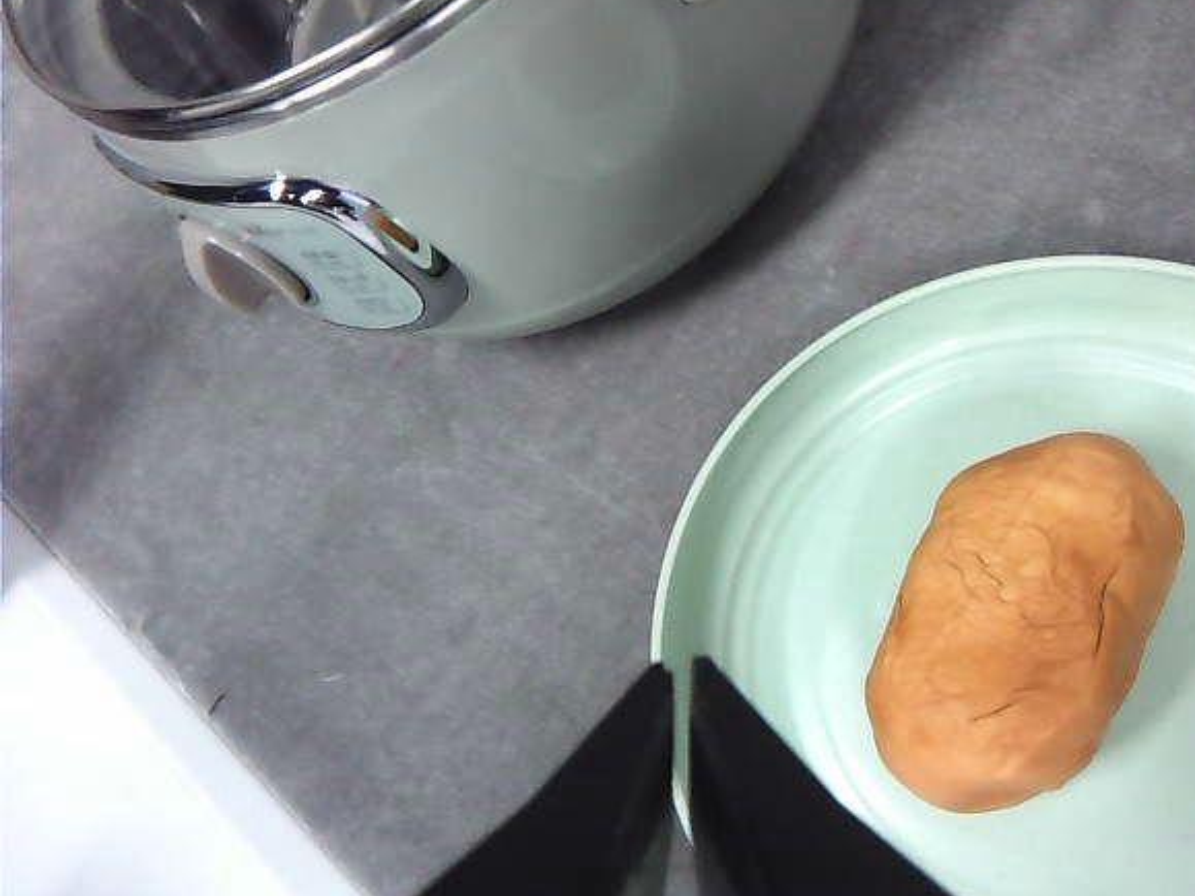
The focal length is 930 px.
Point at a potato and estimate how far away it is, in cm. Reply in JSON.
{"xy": [1043, 564], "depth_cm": 19.5}
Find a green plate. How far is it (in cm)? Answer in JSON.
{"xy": [1181, 843], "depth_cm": 21.7}
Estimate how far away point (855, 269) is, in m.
0.298
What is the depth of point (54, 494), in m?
0.415
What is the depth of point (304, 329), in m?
0.386
